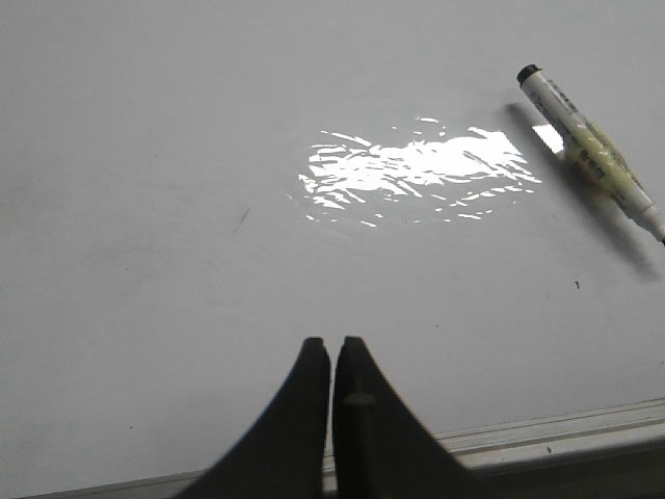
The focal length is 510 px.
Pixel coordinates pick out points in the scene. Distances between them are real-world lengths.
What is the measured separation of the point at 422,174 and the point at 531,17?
0.147 metres

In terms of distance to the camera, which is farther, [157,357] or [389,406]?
[157,357]

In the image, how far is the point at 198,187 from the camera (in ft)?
1.017

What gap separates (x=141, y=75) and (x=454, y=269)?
23.7 centimetres

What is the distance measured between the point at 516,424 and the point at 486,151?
15.7cm

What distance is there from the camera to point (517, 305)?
0.280 meters

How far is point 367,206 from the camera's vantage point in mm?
305

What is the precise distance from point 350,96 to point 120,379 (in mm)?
216

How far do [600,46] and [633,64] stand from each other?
24 millimetres

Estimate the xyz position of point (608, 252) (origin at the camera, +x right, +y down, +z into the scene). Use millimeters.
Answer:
(155, 13, 291)

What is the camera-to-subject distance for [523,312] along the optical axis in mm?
279

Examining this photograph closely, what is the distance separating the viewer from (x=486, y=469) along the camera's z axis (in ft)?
0.816

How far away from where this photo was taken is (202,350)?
27.3 cm

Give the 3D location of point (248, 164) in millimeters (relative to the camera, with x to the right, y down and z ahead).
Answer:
(-52, -40, 316)

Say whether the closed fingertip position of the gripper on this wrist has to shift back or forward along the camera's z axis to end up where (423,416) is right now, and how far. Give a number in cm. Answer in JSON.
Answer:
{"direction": "forward", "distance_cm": 14.3}

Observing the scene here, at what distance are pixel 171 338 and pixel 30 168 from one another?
14.1 cm

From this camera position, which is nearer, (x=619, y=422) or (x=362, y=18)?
(x=619, y=422)

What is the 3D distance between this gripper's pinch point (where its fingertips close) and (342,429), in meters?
0.025

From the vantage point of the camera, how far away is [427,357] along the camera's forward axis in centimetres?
27.1

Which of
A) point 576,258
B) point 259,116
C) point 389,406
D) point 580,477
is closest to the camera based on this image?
point 389,406

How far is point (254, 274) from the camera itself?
0.948 ft

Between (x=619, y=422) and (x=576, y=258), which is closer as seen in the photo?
(x=619, y=422)

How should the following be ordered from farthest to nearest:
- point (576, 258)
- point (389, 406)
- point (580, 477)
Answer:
point (576, 258) > point (580, 477) > point (389, 406)

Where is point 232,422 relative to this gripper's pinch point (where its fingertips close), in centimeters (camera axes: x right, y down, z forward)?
(-5.1, 6.5, 14.4)

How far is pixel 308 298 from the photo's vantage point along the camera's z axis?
0.284 metres

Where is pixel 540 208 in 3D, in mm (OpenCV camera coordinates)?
(122, -12, 302)

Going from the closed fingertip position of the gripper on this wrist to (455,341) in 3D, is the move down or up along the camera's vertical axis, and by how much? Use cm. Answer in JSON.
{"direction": "down", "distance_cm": 2.7}
